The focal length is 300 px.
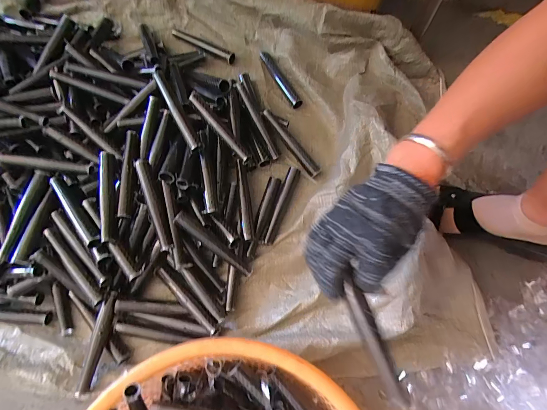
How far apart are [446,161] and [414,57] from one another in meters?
0.377

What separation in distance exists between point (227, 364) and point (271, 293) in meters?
0.128

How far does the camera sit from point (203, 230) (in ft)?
1.592

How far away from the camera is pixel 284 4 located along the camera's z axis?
55.9 cm

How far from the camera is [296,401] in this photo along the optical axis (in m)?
0.389

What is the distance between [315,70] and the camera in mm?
607

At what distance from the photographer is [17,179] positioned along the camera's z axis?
1.639 ft

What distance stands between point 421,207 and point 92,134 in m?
0.516

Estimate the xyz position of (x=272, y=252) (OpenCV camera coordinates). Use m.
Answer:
(-0.002, 0.081, 0.522)

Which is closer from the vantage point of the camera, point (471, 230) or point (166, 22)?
point (471, 230)

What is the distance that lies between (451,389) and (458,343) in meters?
0.066

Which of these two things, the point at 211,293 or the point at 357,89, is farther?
the point at 357,89

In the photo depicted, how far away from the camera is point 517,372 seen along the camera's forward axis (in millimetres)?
403

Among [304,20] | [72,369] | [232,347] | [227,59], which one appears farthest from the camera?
[227,59]

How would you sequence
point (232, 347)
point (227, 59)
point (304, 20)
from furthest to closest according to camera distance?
point (227, 59), point (304, 20), point (232, 347)

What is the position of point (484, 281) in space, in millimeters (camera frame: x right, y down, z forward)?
(394, 143, 570)

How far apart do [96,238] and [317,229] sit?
336mm

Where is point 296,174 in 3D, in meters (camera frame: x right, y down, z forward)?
(0.042, -0.055, 0.556)

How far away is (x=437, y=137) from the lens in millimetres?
291

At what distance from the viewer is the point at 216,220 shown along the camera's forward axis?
0.510m

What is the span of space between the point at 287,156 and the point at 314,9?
260 millimetres

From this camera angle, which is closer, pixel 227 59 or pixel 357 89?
pixel 357 89

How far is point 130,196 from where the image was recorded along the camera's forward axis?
0.486 meters
